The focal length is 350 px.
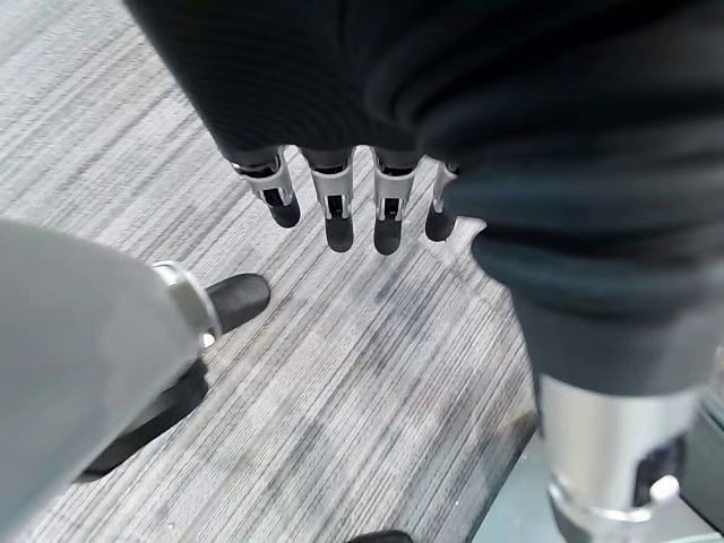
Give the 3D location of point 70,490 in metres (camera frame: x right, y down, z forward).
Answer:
(-0.366, 0.246, 0.433)

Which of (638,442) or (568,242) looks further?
(638,442)

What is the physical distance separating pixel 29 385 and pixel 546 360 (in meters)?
0.20

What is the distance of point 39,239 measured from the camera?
159 millimetres

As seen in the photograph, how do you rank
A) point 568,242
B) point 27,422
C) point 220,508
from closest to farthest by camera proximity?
point 568,242 < point 27,422 < point 220,508

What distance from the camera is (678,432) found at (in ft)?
0.31

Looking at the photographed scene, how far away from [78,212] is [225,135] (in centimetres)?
52.6

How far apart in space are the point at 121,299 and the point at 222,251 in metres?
0.31

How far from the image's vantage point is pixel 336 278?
528mm

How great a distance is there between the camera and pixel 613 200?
0.151 feet

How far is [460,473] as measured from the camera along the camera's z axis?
0.56 m

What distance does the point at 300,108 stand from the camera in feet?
0.20

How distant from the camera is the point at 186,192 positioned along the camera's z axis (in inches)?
19.23

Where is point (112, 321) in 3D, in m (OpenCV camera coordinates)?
(-0.132, 0.016, 0.183)

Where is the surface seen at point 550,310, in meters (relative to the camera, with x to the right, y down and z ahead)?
(0.031, 0.003, 0.061)

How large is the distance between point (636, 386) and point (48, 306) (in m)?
0.22

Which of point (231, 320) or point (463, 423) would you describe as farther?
point (463, 423)

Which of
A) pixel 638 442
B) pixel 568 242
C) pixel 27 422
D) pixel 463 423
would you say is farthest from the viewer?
pixel 463 423

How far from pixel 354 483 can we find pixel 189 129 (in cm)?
55.3

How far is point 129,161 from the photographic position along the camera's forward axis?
0.48 meters

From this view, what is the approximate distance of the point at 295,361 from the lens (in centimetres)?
50.1

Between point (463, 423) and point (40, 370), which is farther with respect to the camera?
point (463, 423)
